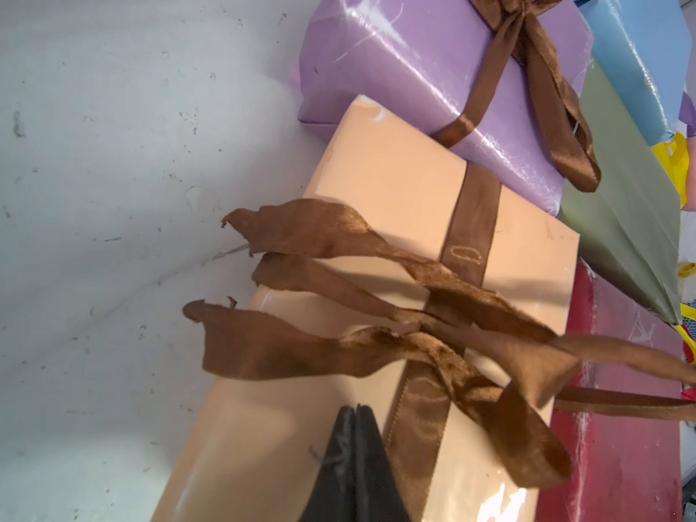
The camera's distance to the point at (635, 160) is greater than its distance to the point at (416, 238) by 4.3 in.
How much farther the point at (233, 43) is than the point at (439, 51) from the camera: 1.7 in.
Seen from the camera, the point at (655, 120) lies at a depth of 9.1 in.
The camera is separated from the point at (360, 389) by 4.0 in.
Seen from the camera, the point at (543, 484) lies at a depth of 3.8 in.
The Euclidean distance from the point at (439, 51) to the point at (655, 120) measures 9.7 in.
